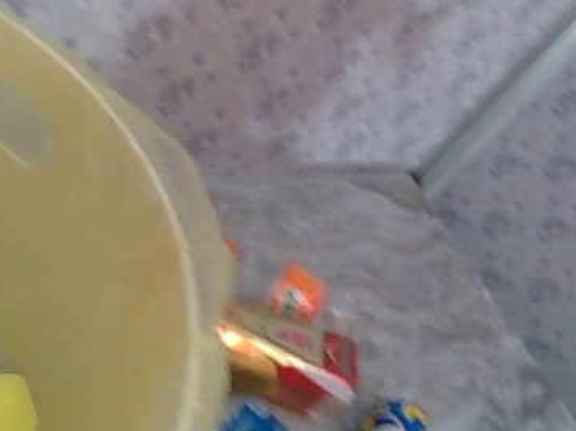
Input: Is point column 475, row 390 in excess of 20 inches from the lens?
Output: yes
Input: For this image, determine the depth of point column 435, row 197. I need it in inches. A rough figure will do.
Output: 38 inches
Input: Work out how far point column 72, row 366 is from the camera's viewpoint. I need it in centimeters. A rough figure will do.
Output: 27 centimeters
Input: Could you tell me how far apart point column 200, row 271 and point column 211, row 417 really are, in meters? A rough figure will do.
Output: 0.05 meters
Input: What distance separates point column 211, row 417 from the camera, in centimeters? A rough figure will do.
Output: 19 centimeters
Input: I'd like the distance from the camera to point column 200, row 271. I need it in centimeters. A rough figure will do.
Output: 21 centimeters
